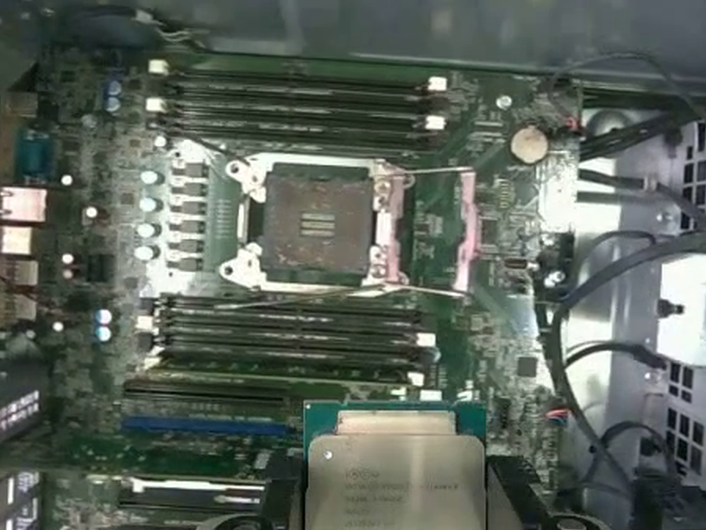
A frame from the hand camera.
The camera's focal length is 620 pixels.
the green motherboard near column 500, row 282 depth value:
34.8 cm
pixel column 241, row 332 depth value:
34.6 cm
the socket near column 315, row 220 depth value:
34.3 cm
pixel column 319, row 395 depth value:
34.2 cm
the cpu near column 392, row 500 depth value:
14.7 cm
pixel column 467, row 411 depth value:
15.4 cm
